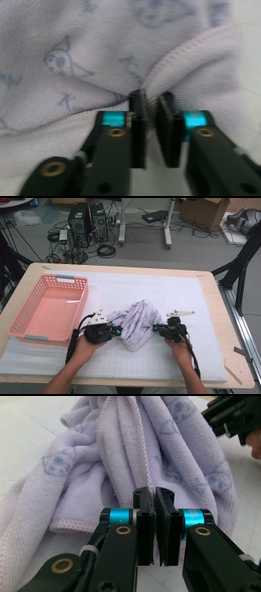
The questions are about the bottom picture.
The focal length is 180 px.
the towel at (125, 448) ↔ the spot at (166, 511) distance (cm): 6
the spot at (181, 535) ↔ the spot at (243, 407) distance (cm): 17
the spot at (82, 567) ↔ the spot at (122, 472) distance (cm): 7
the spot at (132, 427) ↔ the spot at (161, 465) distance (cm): 3
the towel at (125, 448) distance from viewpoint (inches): 5
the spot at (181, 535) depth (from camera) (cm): 8
